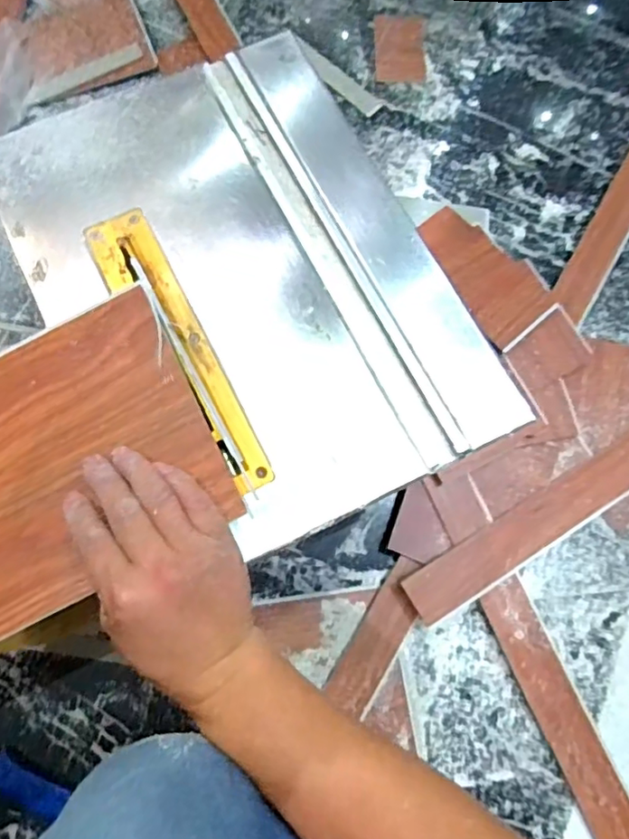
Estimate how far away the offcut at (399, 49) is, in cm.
87.8
